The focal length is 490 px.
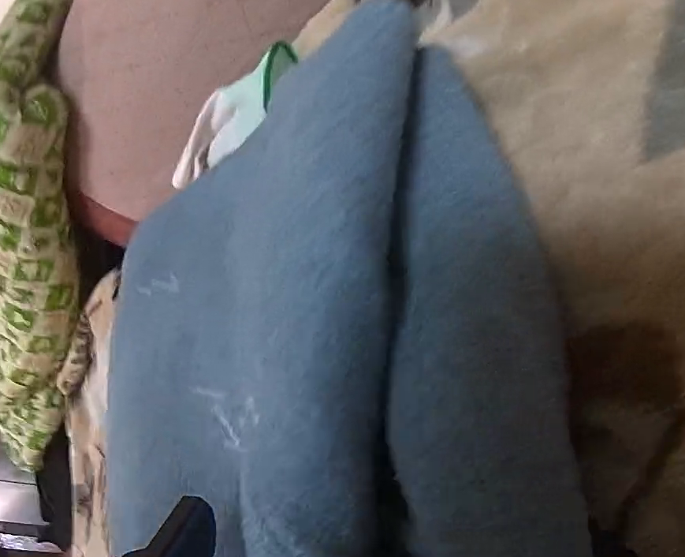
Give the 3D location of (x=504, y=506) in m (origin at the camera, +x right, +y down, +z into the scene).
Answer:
(0.029, 0.041, 0.077)

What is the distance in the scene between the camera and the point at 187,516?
0.329 ft

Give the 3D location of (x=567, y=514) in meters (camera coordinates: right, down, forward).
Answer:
(0.042, 0.042, 0.074)

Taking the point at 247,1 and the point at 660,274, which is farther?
the point at 247,1

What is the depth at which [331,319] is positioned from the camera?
10.2 cm

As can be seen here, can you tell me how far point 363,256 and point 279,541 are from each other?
0.064m

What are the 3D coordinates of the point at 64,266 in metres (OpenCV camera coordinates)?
(-0.307, -0.026, 0.474)

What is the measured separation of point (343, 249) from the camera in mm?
108

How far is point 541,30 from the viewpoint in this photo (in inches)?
5.34

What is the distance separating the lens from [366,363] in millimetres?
99

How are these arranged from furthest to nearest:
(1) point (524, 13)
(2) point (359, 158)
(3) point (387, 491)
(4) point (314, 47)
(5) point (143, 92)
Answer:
(5) point (143, 92) > (4) point (314, 47) > (1) point (524, 13) > (2) point (359, 158) > (3) point (387, 491)

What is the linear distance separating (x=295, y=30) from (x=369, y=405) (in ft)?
0.930

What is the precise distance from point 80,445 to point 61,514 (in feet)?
0.584

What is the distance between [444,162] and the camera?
0.398 feet

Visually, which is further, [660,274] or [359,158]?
[359,158]

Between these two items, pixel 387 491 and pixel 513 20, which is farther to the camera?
pixel 513 20

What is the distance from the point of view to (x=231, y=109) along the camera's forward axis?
31.8 centimetres

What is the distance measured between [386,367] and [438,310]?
1.6 cm

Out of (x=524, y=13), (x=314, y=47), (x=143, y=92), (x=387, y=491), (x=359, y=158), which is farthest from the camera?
(x=143, y=92)

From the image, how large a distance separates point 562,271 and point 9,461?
4.548ft

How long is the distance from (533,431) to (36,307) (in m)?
0.547

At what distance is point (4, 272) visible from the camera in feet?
1.419

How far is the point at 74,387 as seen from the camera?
0.609 meters
